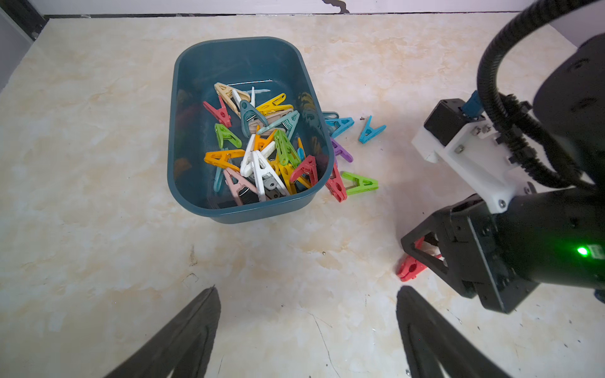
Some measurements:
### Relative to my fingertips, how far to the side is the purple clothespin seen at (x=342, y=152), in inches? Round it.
Right: 2 in.

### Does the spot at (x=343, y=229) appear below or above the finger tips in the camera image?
Above.

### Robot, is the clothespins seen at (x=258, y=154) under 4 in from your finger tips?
No.

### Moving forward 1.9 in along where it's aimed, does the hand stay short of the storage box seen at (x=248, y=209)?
Yes.

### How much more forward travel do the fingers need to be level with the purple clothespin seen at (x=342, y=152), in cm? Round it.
Approximately 22 cm.

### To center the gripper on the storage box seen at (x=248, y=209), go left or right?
Left.

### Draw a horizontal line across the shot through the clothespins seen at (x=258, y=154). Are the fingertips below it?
Yes.

